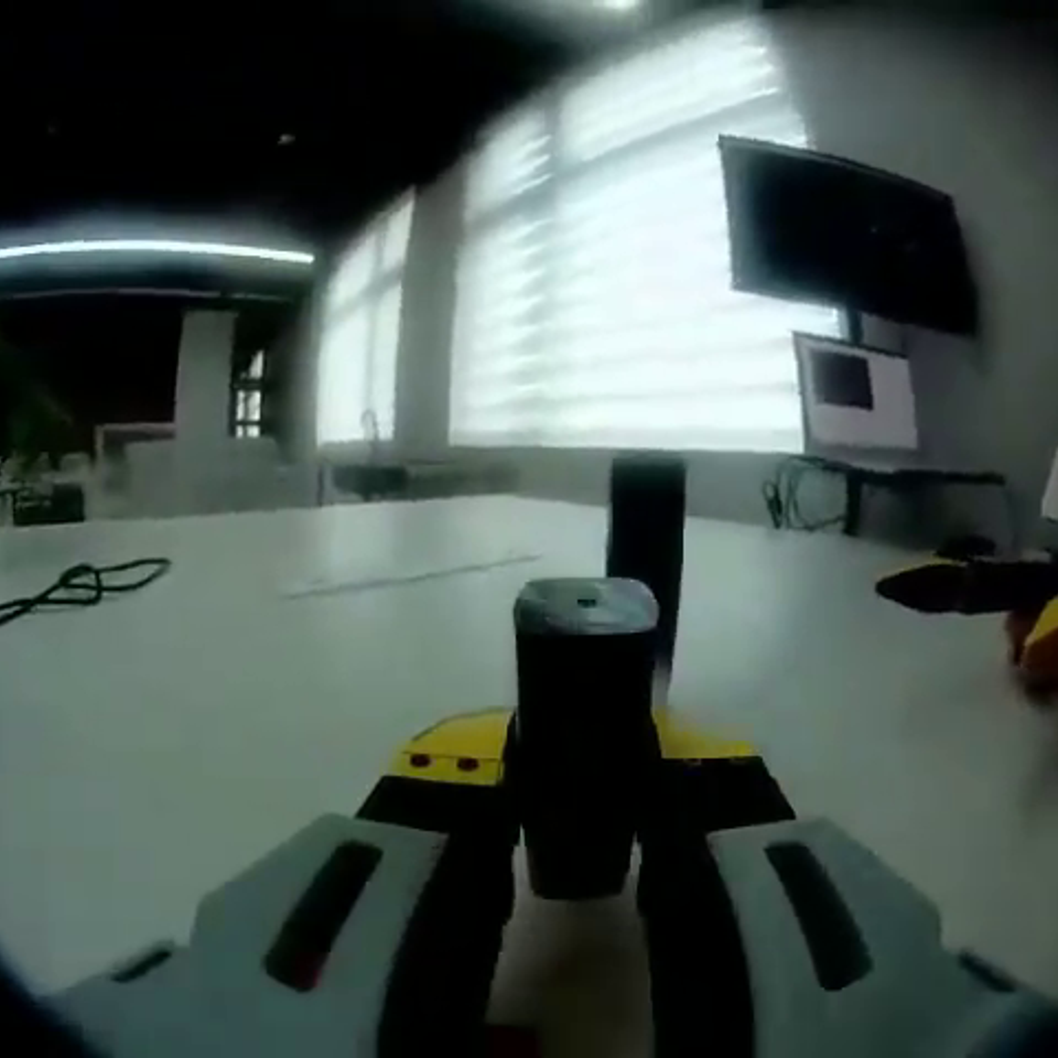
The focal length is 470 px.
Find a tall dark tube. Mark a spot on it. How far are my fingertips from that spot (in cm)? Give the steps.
Where the fingertips would meet: pixel (548, 692), depth ≈ 12.4 cm
Tall dark tube: pixel (646, 483), depth ≈ 17.3 cm
Forward = object depth - fingertip depth = 17.3 - 12.4 = 4.9 cm
Right of the fingertips ≈ 3.6 cm
Down from the fingertips ≈ -6.1 cm
Straight-line distance = √(forward² + right² + down²) = √(4.9² + 3.6² + (-6.1)²) = 8.6 cm
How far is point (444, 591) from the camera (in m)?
0.413
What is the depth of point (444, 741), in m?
0.089
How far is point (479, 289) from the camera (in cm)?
203.2
